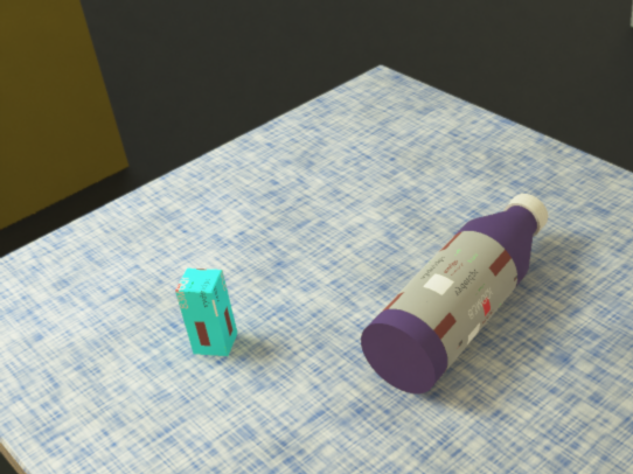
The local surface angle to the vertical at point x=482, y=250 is 70°.
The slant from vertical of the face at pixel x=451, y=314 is 44°.
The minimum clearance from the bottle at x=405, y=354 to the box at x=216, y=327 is 10 cm.
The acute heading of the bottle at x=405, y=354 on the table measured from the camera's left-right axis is 53°.
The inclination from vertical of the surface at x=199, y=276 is 90°.
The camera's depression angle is 37°.
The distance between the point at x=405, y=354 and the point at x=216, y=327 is 13 cm.
